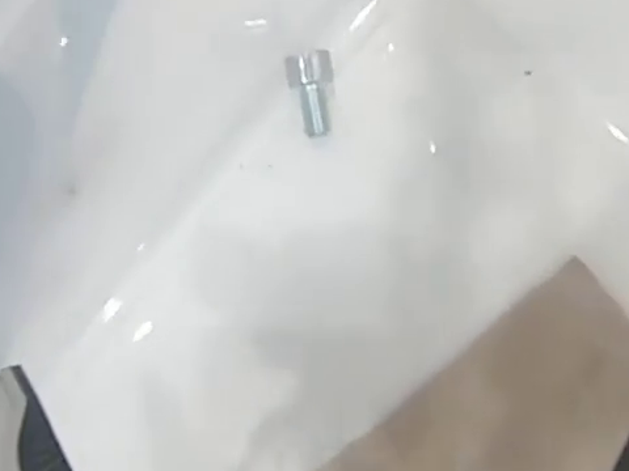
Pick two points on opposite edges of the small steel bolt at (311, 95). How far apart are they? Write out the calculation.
Real span ≈ 2.4 cm
Edges: (306, 52), (317, 137)
Span in the image = √((317 - 306)² + (137 - 52)²) = 86 px
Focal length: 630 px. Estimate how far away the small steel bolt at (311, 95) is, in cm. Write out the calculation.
Distance = focal length · real span / span in the image = 630 · 2.4 / 86 = 17.6 cm
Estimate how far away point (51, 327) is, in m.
0.193
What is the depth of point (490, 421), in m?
0.183
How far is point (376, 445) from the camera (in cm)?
18.7
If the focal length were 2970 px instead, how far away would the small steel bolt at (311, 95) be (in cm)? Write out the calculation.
Distance = focal length · real span / span in the image = 2970 · 2.4 / 86 = 82.9 cm
